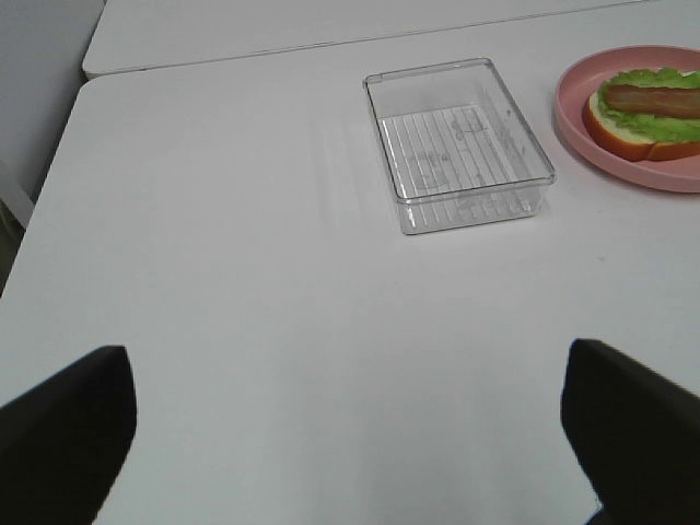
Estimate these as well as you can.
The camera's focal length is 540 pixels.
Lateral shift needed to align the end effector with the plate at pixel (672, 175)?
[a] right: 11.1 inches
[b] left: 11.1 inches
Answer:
a
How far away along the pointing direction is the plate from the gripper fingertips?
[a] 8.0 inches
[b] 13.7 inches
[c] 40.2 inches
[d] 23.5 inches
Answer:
b
